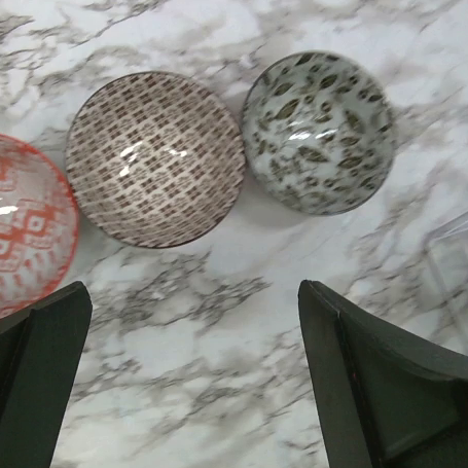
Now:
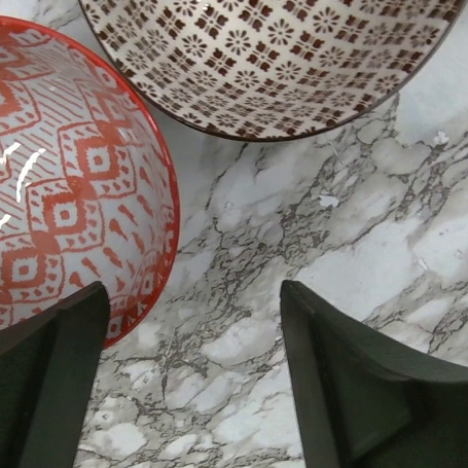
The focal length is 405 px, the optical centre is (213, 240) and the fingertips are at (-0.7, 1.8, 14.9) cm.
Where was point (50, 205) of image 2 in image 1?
out of view
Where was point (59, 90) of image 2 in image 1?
[32, 181]
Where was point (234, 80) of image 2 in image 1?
[125, 212]
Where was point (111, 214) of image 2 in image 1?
[28, 256]
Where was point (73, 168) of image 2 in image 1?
[18, 222]
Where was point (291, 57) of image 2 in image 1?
[158, 212]
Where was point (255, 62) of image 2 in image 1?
[140, 208]
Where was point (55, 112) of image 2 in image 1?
[23, 190]
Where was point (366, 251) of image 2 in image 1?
[170, 333]
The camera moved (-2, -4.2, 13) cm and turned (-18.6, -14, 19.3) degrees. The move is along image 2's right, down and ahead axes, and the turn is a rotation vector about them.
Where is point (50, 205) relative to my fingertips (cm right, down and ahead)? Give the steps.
Match in image 1: out of view, so can't triangulate
Estimated depth ≈ 18.2 cm
Right of the camera = (x − centre x) × depth / focal length = (50 − 213) × 18.2 / 405 = -7.3 cm
Down from the camera = (y − centre y) × depth / focal length = (205 − 240) × 18.2 / 405 = -1.6 cm
Offset = (right, down, depth) − fingertips = (-7.3, -1.6, 18.2) − (-0.7, 1.8, 14.9) = (-6.6, -3.4, 3.3) cm
Would closing now pinch that exact spot? no
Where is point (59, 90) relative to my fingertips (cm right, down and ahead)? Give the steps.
Match in image 1: (32, 181)
Lens distortion: small
Corrected for the turn = (32, 181) rotated by (18.6, 14, -19.3) degrees = (100, 98)
Disparity in x = 100 − 59 = 41 px
Pixels from centre = 100 − 213 = -113 px
Depth = (focal length × move right − pixels from centre × move ahead) / disparity = (405 × (-2) − (-113) × 13) / 41 = (-810 − (-1469)) / 41 = 659 / 41 = 16.1 cm
Right of the camera = (x − centre x) × depth / focal length = (59 − 213) × 16.1 / 405 = -6.1 cm
Down from the camera = (y − centre y) × depth / focal length = (90 − 240) × 16.1 / 405 = -6.0 cm
Offset = (right, down, depth) − fingertips = (-6.1, -6.0, 16.1) − (-0.7, 1.8, 14.9) = (-5.4, -7.8, 1.2) cm
Would closing now pinch that exact spot? no
